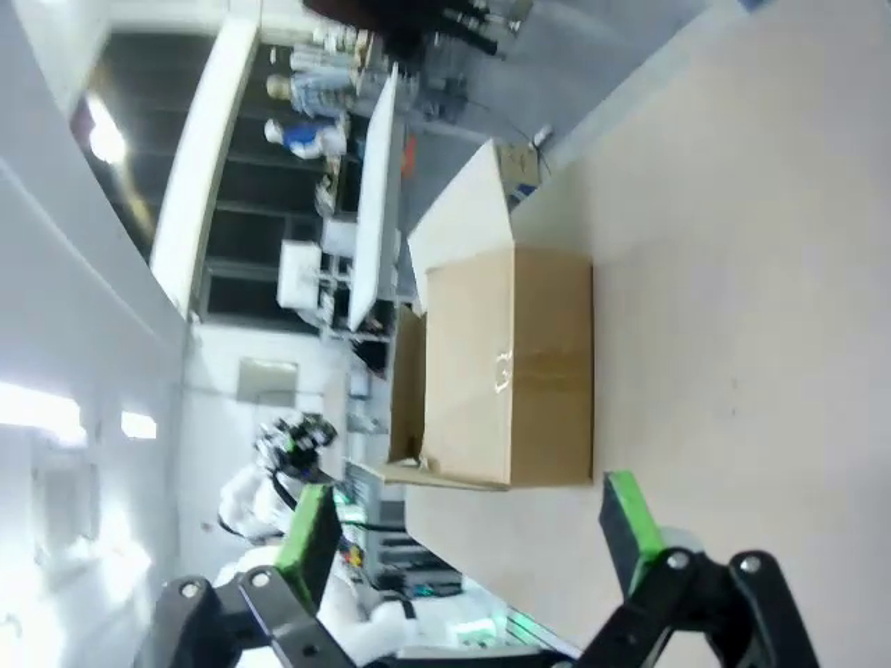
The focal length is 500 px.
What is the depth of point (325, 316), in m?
5.593
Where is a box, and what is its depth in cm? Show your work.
Position in the image: (503, 337)
Edge pixels: (484, 487), (504, 200)
Span in the image = √((504 - 484)² + (487 - 200)²) = 288 px
True span ≈ 30.4 cm
Depth = focal length × true span / span in the image = 500 × 30.4 / 288 = 52.8 cm
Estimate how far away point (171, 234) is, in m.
5.194
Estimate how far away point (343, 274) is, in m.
5.708
